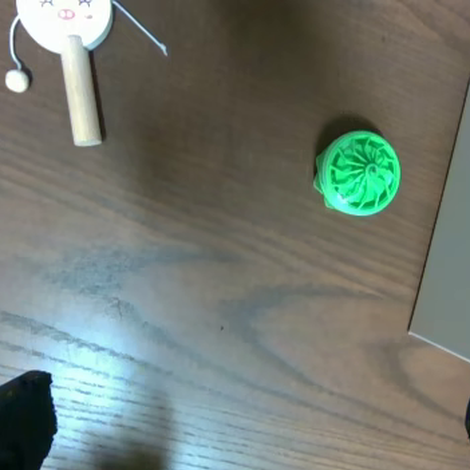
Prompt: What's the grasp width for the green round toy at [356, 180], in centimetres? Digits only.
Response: 5.1

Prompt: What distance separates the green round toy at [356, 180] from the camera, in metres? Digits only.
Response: 0.263

